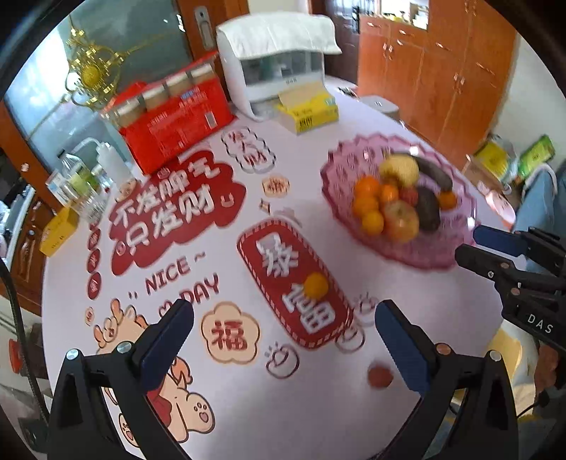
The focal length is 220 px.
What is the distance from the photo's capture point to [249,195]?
0.39 meters

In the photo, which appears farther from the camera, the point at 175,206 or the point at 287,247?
the point at 175,206

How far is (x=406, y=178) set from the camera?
0.972ft

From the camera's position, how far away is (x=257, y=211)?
371mm

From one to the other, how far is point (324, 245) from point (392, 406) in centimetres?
26.1

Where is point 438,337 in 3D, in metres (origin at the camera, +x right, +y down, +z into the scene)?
(0.227, 0.141, 0.231)

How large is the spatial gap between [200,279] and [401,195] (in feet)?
1.10

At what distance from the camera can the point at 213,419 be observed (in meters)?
0.21

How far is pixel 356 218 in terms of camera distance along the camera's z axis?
295 mm

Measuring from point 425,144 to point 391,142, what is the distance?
0.618ft

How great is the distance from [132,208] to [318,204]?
0.42m

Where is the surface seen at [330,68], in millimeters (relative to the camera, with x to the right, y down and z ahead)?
(720, -2504, 2387)

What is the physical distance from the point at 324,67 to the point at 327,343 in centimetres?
354.5

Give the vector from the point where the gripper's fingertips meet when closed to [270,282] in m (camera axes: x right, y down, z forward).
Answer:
(-0.015, 0.025, 0.175)

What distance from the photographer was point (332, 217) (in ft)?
1.15

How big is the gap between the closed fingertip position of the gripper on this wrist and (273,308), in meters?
0.17

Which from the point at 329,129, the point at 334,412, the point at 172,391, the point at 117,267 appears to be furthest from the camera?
the point at 329,129

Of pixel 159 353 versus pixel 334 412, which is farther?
pixel 334 412

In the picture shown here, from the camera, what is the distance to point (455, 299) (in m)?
0.25

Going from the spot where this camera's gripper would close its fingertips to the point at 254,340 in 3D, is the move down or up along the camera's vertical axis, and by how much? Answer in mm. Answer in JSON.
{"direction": "down", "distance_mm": 98}

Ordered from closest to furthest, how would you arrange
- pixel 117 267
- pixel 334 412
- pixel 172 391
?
1. pixel 334 412
2. pixel 172 391
3. pixel 117 267

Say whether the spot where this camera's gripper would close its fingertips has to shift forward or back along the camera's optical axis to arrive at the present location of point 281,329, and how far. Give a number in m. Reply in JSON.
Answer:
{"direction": "forward", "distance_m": 0.140}

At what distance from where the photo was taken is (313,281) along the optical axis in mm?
271

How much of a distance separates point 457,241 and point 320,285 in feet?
0.74

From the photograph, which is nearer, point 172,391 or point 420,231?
point 172,391

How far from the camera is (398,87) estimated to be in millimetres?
1364

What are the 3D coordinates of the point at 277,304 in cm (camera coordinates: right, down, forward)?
(-0.6, 8.8, 28.8)
